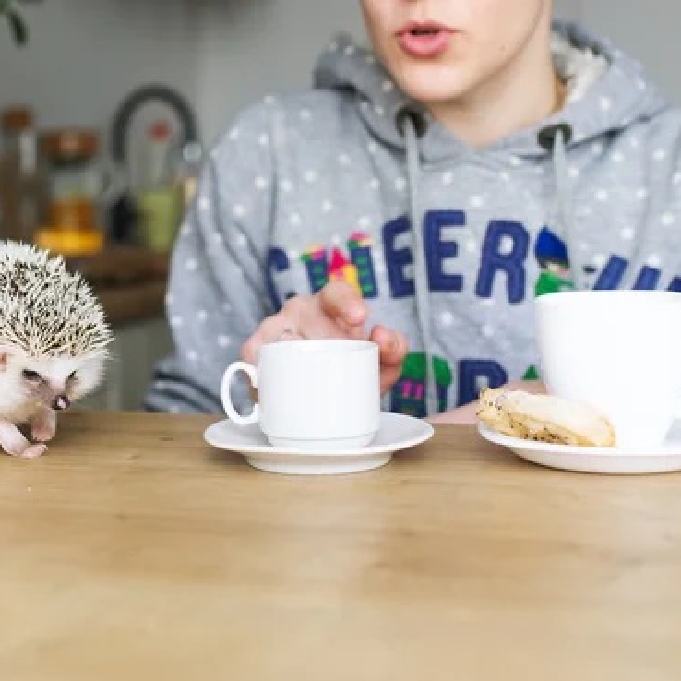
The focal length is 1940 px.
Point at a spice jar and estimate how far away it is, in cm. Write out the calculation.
Pixel: (74, 192)
Opposite edges: (74, 130), (74, 255)
Size in pixels = 255 - 130 = 125 px
Real size ≈ 17.4 cm
Depth = focal length × real size / size in pixels = 1940 × 17.4 / 125 = 270.0 cm
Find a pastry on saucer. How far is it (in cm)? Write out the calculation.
Pixel: (543, 418)
Opposite edges: (478, 405), (615, 434)
Size in pixels = √((615 - 478)² + (434 - 405)²) = 140 px
Real size ≈ 8.0 cm
Depth = focal length × real size / size in pixels = 1940 × 8.0 / 140 = 110.9 cm
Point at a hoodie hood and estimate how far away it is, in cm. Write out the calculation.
Pixel: (576, 63)
Opposite edges: (318, 85), (661, 96)
Size in pixels = √((661 - 318)² + (96 - 85)²) = 343 px
Real size ≈ 27.6 cm
Depth = focal length × real size / size in pixels = 1940 × 27.6 / 343 = 156.1 cm
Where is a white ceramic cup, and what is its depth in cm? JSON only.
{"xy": [630, 357], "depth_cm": 109.9}
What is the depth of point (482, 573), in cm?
95.2
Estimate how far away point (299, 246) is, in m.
1.574
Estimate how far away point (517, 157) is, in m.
1.525
